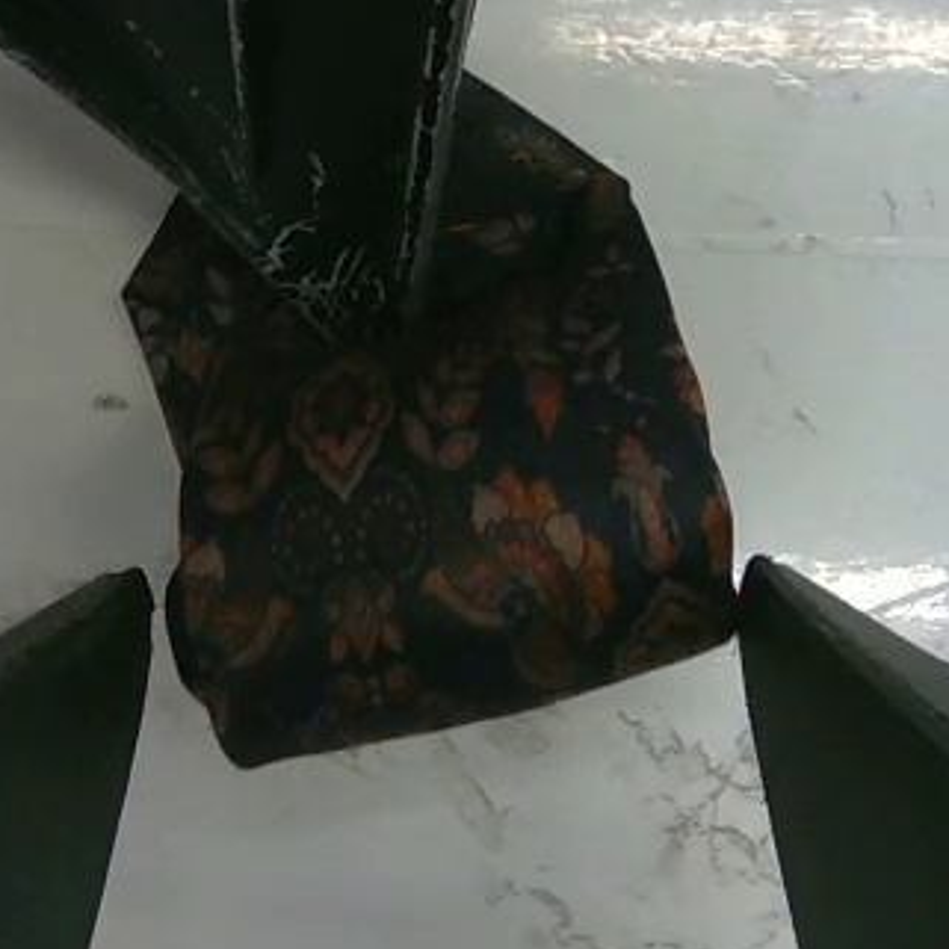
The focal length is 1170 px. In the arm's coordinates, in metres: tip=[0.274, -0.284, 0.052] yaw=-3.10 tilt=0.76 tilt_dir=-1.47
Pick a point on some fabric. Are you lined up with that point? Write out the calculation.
Fabric: at (453, 521)
Going straight down, the gripper lands at: (443, 595)
Error right in the picture ≈ 0.003 m
Error up in the picture ≈ 0.013 m
Picture right, in the arm's axes = (cos(yaw), sin(yaw)) = (cos(-3.10), sin(-3.10)) = (-0.999, -0.042)
Picture up, in the arm's axes = (-sin(yaw), cos(yaw)) = (0.042, -0.999)
Move = error right × picture right + error up × picture up = 0.003 × (-0.999, -0.042) + 0.013 × (0.042, -0.999) = (-0.002, -0.013) m
Goal = tip + move = (0.274, -0.284) + (-0.002, -0.013) = (0.272, -0.297) m
Length of the move = √((-0.002)² + (-0.013)²) = 0.013 m
Lined up (within 0.02 m)? 0.013 < 0.02, so yes
